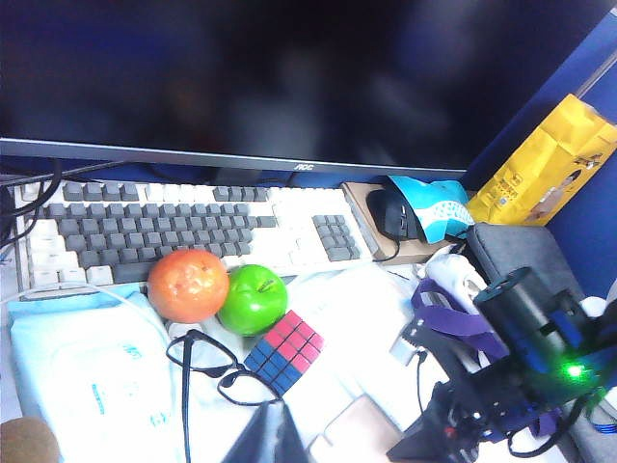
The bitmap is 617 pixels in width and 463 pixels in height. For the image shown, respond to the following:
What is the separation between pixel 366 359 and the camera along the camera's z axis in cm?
56.1

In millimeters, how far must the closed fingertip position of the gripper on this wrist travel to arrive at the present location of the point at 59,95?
298

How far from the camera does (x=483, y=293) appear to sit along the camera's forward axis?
42.2 cm

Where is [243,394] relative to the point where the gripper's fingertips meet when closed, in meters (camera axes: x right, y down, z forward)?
(-0.069, 0.133, 0.370)

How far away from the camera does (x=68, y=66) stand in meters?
0.29

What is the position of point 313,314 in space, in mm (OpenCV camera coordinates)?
(-4, 107, 571)

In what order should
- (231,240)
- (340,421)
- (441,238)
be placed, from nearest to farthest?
(340,421) < (231,240) < (441,238)

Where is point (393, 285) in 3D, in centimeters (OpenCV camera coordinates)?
(12.0, 8.3, 68.4)

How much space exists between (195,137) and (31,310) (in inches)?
8.32

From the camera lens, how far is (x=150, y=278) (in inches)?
16.80

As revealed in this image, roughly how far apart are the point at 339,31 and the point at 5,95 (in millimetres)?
246

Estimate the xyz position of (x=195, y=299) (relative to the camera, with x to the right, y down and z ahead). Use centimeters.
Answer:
(-11.7, 6.4, 42.1)

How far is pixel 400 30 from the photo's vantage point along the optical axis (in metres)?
0.39

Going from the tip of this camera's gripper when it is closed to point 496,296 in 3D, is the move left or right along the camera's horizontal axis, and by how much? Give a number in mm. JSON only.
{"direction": "right", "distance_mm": 168}

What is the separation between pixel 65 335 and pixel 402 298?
0.46 m

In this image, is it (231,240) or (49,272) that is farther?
(231,240)

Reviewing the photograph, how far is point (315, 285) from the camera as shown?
610 millimetres

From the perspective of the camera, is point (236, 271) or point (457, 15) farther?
point (236, 271)

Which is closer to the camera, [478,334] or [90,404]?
[90,404]

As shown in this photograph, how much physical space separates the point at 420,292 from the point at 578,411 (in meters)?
0.29

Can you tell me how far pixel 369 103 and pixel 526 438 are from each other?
1.650 feet

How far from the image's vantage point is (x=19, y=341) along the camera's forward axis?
1.192 feet

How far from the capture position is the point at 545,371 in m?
0.37

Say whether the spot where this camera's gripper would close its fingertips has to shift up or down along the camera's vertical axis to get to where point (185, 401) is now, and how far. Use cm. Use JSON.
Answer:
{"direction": "down", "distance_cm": 10.9}

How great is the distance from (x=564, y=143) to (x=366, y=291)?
44.4cm

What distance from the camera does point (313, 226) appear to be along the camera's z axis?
636mm

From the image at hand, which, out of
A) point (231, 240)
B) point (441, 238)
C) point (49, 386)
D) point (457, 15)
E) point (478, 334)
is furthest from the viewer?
point (441, 238)
